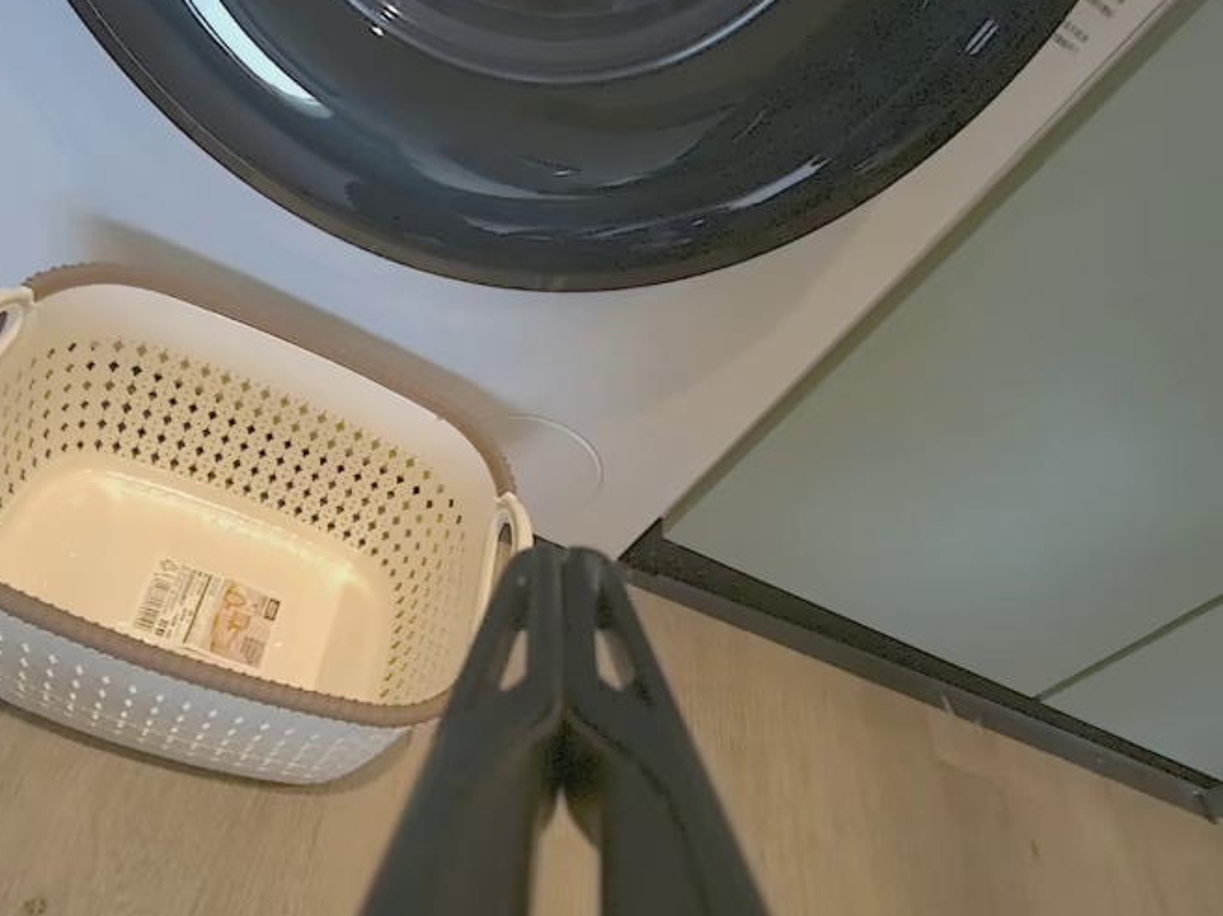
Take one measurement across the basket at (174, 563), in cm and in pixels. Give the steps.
Real span ~ 23.7 cm
Endpoints: (98, 735), (276, 336)
Span in the image = sqrt((276 - 98)**2 + (735 - 336)**2) = 437 px
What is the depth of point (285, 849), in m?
0.499
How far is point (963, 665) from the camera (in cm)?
79.2
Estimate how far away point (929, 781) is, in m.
0.804
